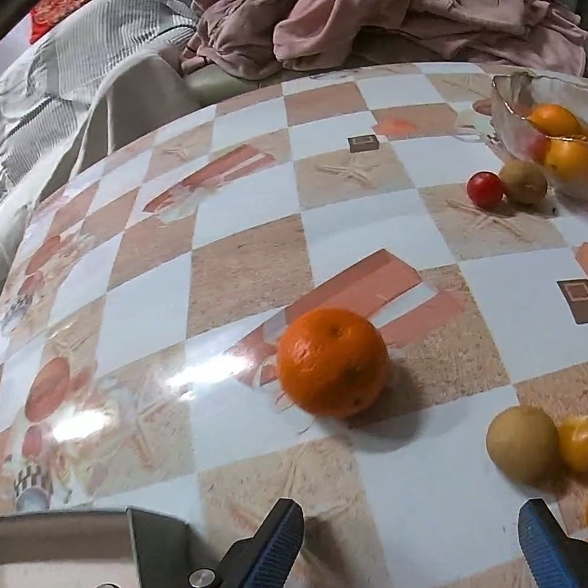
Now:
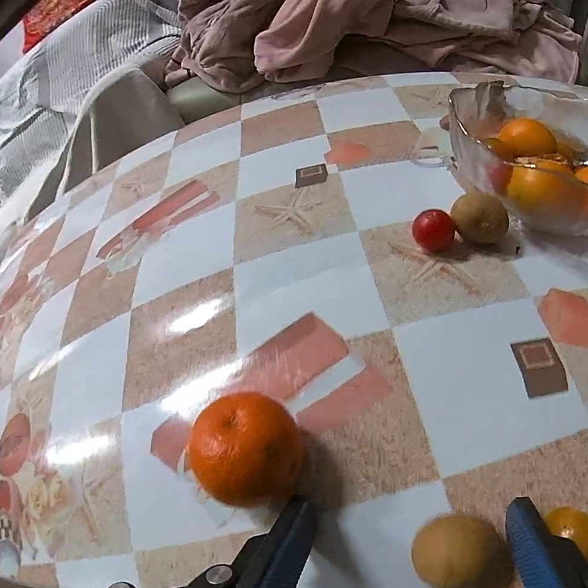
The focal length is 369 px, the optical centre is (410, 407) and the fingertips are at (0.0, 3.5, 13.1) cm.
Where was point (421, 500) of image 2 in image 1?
[495, 401]
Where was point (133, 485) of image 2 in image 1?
[199, 404]
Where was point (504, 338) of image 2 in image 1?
[551, 277]
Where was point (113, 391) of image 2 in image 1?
[174, 323]
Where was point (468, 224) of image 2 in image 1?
[515, 185]
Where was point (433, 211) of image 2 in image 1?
[485, 173]
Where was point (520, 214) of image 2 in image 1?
[555, 181]
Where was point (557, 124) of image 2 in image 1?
[577, 111]
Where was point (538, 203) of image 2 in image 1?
[571, 171]
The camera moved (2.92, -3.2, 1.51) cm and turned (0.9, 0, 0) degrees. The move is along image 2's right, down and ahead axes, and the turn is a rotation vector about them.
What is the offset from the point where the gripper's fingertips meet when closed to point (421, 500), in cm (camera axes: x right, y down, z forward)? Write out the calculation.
Match in image 1: (495, 401)
Lens distortion: small
Without the rotation = (495, 401) rotated by (-0.9, 0, 0) degrees = (495, 407)
Parallax in y = 407 - 500 = -93 px
Pixels from centre = 407 - 407 = 0 px
Depth = (focal length * move down - pixels from centre * move ahead) / parallax = (369 * (-3.2) - 0 * 1.51) / (-93) = (-1180.8 - 0) / (-93) = -1180.8 / (-93) = 12.7 cm
Right of the camera = (x - centre x) * depth / focal length = (421 - 410) * 12.7 / 369 = 0.4 cm
Down from the camera = (y - centre y) * depth / focal length = (500 - 407) * 12.7 / 369 = 3.2 cm
Offset = (right, down, depth) - fingertips = (0.4, 3.2, 12.7) - (0.0, 3.5, 13.1) = (0.4, -0.3, -0.4) cm
Between the fingers? yes
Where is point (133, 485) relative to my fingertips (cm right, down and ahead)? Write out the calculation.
Match in image 1: (199, 404)
Lens distortion: too large to triangulate
Estimated depth ~ 12.1 cm
Right of the camera ~ -11.7 cm
Down from the camera ~ 3.3 cm
Offset = (right, down, depth) - fingertips = (-11.7, 3.3, 12.1) - (0.0, 3.5, 13.1) = (-11.7, -0.2, -1.0) cm
Between the fingers? no
